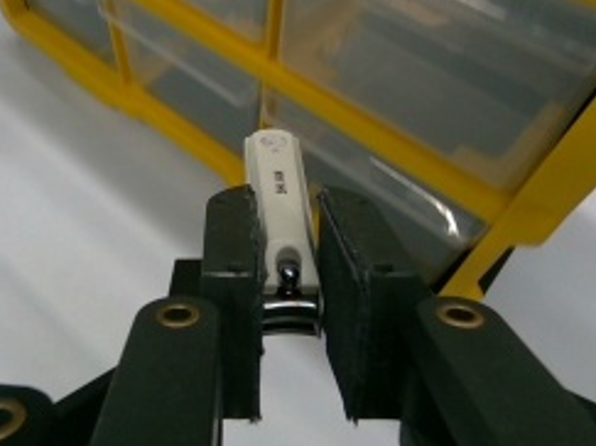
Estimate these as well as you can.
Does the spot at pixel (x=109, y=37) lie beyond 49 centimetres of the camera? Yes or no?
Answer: no
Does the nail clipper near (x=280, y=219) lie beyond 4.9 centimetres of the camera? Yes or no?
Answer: yes
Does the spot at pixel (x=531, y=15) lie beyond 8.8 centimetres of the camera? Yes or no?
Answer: yes
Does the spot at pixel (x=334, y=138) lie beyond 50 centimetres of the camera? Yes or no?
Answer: no
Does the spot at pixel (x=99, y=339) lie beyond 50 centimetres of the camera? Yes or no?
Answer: no
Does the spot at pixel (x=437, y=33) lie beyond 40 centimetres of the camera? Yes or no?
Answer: no
